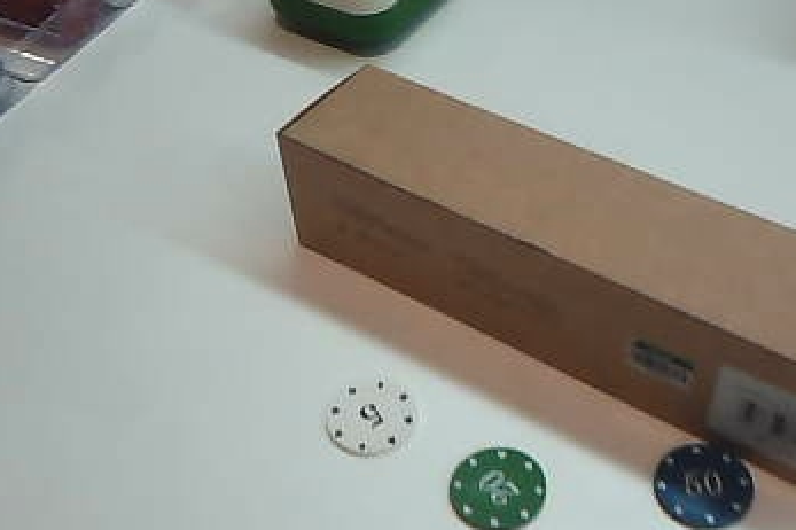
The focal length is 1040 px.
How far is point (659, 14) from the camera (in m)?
0.62
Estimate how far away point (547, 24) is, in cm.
62.2
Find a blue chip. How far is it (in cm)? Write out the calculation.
Pixel: (703, 487)
Edges: (658, 464), (748, 509)
Size in pixels = sqrt((748 - 658)**2 + (509 - 464)**2) = 101 px
Actual size ~ 3.8 cm
Distance from the camera = focal length * actual size / size in pixels = 1040 * 3.8 / 101 = 39.1 cm
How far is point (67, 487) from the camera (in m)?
0.42
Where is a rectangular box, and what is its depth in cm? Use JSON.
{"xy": [629, 281], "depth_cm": 39.7}
